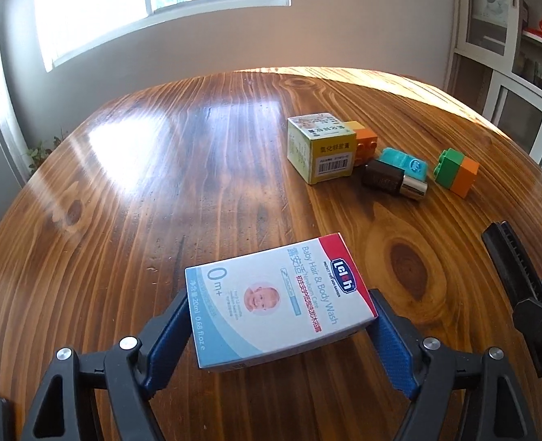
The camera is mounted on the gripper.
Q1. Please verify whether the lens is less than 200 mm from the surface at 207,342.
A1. yes

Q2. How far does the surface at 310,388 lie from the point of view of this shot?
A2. 10.3 cm

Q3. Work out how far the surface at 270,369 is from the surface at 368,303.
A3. 6.2 cm

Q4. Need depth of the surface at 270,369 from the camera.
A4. 11.3 cm

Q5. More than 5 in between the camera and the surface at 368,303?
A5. no

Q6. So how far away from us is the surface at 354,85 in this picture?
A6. 45.7 cm

